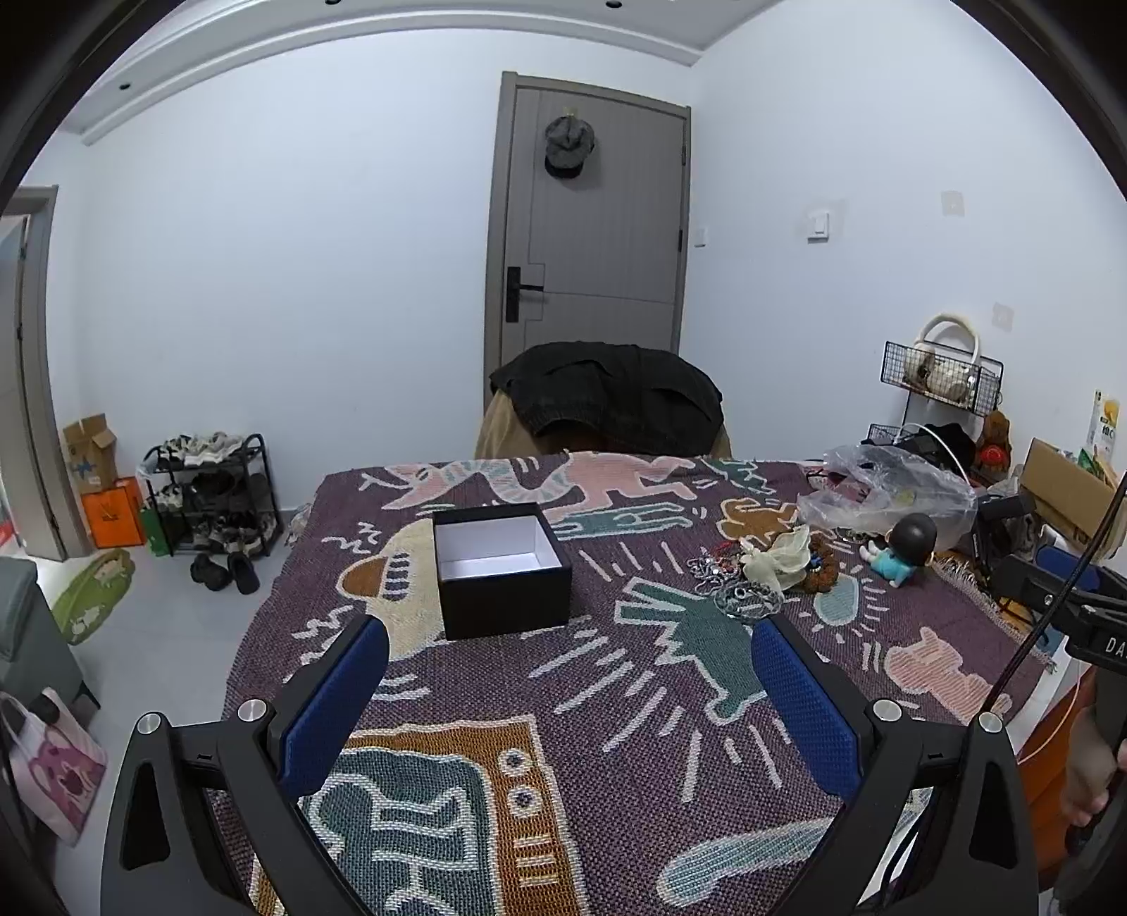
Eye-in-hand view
Q1. How long does the dark jacket measure from end to end, in metres?
A1. 0.490

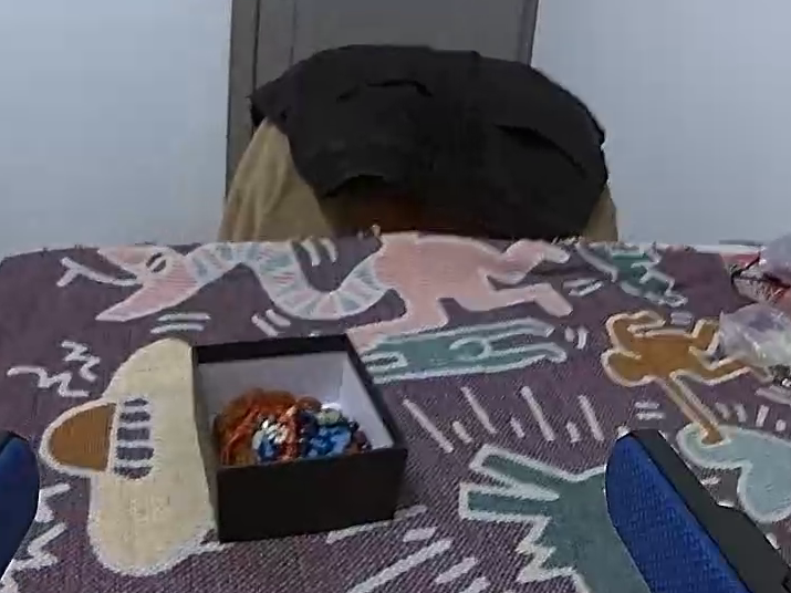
Q2. How long does the black garment seen at (475,137) measure from end to end, in metres?
A2. 0.494

